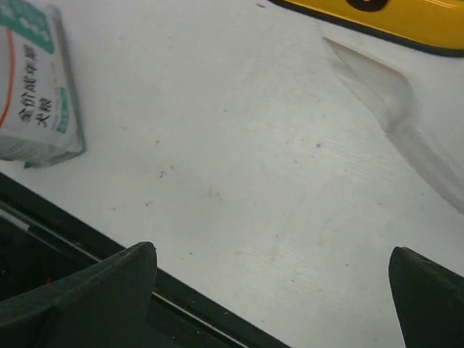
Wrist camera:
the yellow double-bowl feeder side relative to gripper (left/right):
Right
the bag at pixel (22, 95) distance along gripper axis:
11.2 in
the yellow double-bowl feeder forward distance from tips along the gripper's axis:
12.0 in
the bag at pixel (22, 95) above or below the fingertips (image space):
Above
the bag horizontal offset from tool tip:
Left by 11.2 in
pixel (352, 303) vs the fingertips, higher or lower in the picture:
Lower
